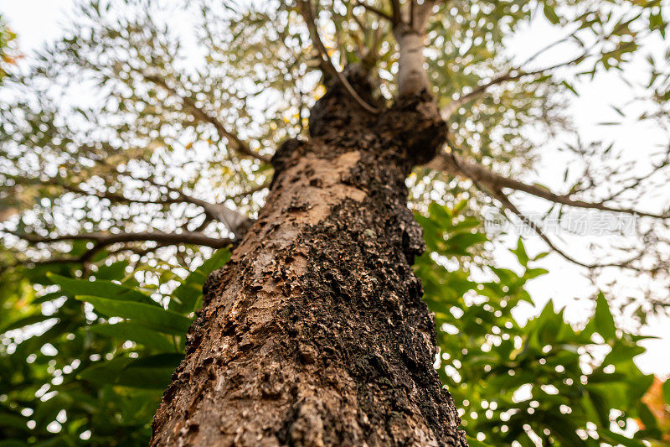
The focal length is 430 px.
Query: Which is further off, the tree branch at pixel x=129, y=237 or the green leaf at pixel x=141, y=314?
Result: tree branch
